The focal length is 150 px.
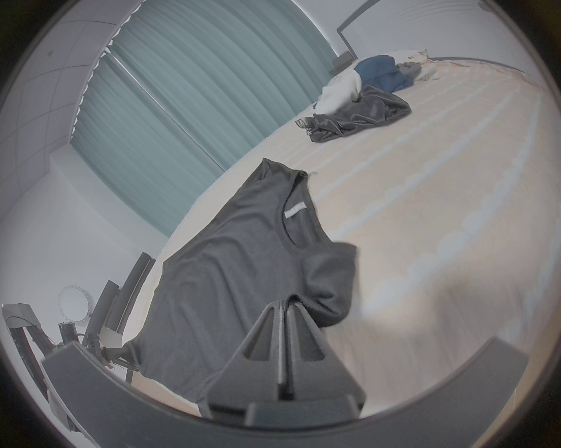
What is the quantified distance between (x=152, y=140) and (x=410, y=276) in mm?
2261

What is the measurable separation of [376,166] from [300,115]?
1.001m

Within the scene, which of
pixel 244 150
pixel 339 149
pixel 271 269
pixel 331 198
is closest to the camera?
pixel 271 269

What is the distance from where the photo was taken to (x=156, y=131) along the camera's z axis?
1.257m

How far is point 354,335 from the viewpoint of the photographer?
0.274ft

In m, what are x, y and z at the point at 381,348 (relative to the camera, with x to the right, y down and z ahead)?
(0.063, 0.078, 0.067)

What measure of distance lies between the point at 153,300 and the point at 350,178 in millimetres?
640

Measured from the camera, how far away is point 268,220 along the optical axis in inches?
9.24

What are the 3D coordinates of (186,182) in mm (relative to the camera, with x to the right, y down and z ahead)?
(-1191, -530, 1712)

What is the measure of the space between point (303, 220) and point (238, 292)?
4.72 inches

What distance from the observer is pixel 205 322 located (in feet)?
0.575

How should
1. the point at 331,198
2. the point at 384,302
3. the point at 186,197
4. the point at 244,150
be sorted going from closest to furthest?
the point at 384,302
the point at 331,198
the point at 244,150
the point at 186,197

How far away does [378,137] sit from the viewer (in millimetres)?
205

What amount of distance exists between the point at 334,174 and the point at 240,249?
18.7cm

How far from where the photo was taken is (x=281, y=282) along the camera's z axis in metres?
0.148

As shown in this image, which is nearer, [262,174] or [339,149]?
[339,149]

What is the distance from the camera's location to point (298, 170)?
0.258 m

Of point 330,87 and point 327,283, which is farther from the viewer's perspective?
point 330,87

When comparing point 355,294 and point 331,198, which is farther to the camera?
point 331,198

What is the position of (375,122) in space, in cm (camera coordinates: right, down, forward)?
(17.6, -18.6, 21.9)

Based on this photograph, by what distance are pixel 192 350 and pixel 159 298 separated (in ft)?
1.069

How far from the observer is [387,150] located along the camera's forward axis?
6.89 inches

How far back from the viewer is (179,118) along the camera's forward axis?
1214 mm
